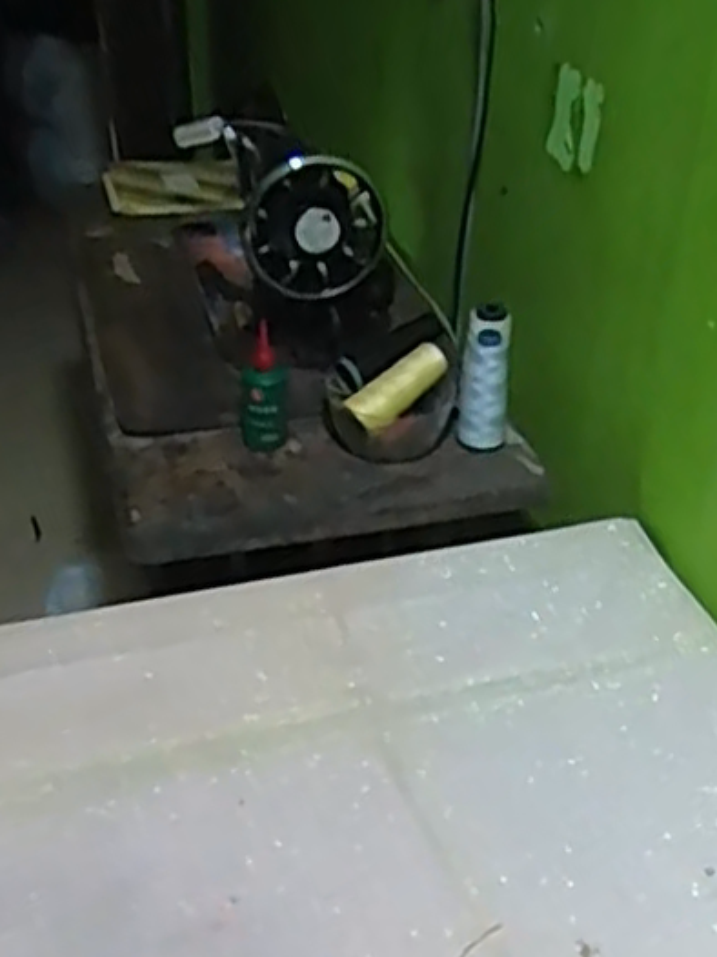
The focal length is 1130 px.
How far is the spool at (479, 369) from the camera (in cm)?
107.2
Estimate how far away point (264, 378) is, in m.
1.026
